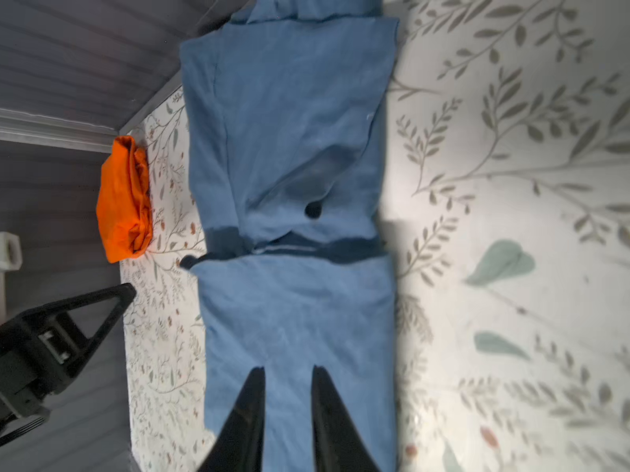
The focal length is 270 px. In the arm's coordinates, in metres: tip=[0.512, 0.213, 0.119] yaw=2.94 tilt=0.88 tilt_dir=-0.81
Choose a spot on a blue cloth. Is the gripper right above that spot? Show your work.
Blue cloth: at (285, 77)
Where the gripper would land: (392, 317)
Error right in the image: about -0.089 m
Error up in the image: about 0.167 m
Image right, in the arm's axes = (cos(yaw), sin(yaw)) = (cos(2.94), sin(2.94)) = (-0.980, 0.200)
Image up, in the arm's axes = (-sin(yaw), cos(yaw)) = (-0.200, -0.980)
Move = error right * image right + error up * image up = -0.089 * (-0.980, 0.200) + 0.167 * (-0.200, -0.980) = (0.054, -0.181) m
Goal = tip + move = (0.512, 0.213) + (0.054, -0.181) = (0.566, 0.032) m
Length of the move = sqrt(0.054^2 + (-0.181)^2) = 0.189 m
Lined up (within 0.02 m)? 0.189 >= 0.02, so no
